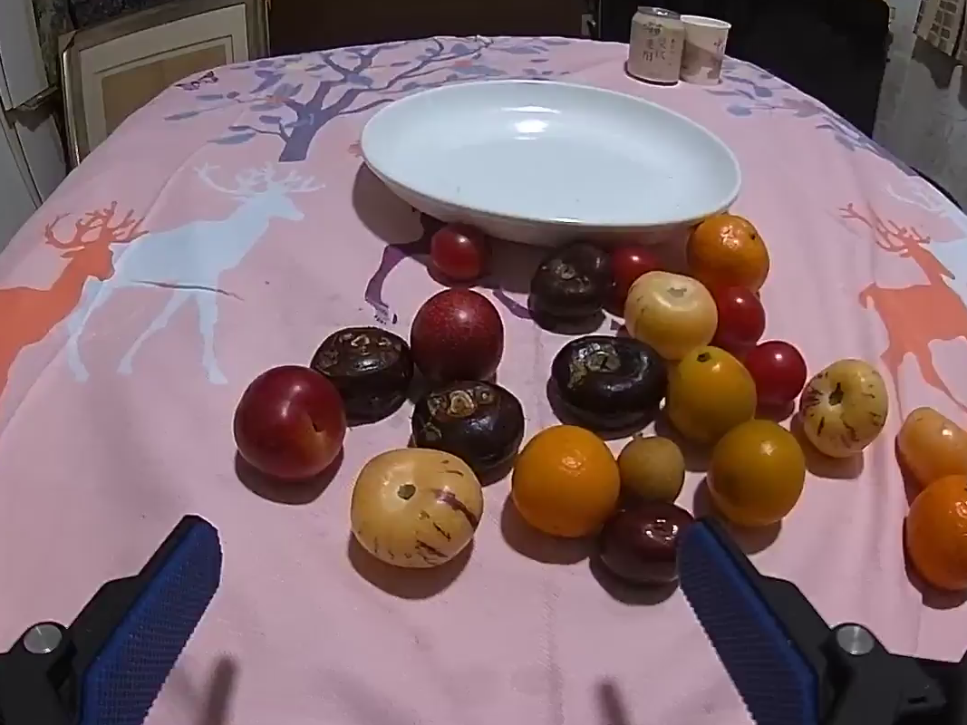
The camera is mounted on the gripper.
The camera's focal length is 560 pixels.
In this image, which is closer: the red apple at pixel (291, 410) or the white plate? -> The red apple.
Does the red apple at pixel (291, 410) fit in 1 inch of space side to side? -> No.
